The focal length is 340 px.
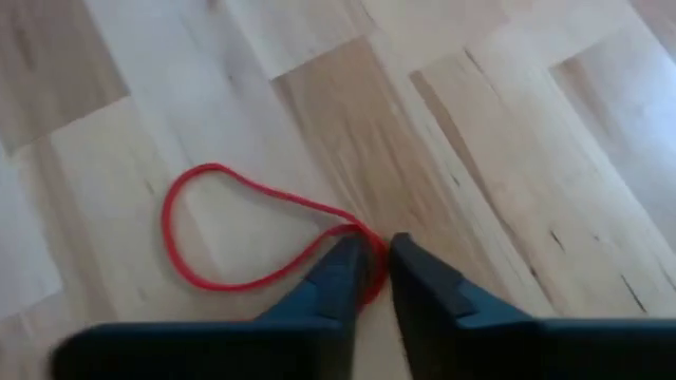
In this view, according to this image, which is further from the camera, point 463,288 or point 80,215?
point 80,215

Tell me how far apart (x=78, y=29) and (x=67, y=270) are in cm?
8.4

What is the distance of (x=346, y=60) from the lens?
0.399ft

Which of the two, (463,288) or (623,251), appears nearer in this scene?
(463,288)

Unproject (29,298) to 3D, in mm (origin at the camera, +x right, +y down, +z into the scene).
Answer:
(-98, 34, 106)

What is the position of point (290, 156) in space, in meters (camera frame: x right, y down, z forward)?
(-0.018, -0.011, 0.116)

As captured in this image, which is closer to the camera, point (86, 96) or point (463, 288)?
point (463, 288)

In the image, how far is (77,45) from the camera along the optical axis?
0.12 m

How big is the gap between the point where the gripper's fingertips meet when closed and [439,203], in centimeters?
2.6

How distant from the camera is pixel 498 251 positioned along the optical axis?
0.371 ft

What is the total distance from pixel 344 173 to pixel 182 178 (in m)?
0.05

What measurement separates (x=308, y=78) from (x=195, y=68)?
40 millimetres

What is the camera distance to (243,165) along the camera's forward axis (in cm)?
11.5

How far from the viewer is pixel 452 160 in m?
0.12

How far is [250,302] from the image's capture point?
0.354 feet

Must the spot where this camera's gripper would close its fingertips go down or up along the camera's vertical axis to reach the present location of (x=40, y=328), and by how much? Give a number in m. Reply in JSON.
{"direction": "down", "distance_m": 0.024}

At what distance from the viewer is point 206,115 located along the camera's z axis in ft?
0.38

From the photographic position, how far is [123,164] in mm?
113

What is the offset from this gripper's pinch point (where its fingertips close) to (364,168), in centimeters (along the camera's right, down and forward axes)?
(-0.4, -2.6, 0.7)

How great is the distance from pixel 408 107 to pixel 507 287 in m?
0.07

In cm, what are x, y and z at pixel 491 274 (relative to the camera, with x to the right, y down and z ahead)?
(4.8, 2.8, 11.2)

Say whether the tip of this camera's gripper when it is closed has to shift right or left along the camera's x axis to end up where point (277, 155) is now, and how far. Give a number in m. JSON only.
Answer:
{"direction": "left", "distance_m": 0.033}

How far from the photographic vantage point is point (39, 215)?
0.11m

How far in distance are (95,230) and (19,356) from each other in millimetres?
42

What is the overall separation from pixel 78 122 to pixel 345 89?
0.09 m
